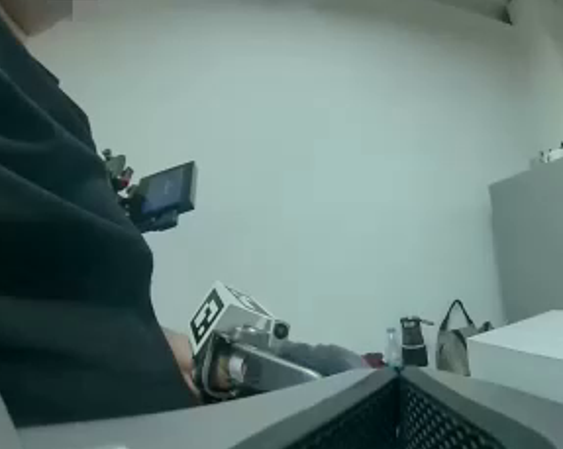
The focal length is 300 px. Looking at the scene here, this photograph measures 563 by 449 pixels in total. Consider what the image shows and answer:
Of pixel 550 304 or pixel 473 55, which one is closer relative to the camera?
pixel 550 304

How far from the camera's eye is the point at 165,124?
1.142 meters

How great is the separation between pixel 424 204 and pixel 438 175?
147 millimetres

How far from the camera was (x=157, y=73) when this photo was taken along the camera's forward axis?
1194 millimetres

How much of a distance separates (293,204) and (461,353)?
0.767 meters

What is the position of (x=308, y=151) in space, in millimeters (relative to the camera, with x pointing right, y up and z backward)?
(91, 264, -1095)

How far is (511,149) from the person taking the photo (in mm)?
1066

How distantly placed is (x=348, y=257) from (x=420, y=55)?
1.007m

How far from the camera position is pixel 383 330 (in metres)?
0.950

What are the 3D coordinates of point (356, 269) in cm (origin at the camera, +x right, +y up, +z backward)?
(24.7, -15.6, -100.0)

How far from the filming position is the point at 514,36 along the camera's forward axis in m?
1.214

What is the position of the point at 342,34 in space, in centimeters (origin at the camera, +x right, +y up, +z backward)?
(21.1, 85.3, -120.8)

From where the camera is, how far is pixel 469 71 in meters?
1.160

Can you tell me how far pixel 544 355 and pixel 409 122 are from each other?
40.70 inches

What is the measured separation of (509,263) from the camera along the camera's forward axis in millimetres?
822

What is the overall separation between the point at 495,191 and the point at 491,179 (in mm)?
212

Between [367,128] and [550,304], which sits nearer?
[550,304]

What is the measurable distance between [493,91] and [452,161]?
52.7 centimetres

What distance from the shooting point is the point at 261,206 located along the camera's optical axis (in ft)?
3.484

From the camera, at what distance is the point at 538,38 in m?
1.044

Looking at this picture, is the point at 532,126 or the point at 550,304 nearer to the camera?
the point at 550,304
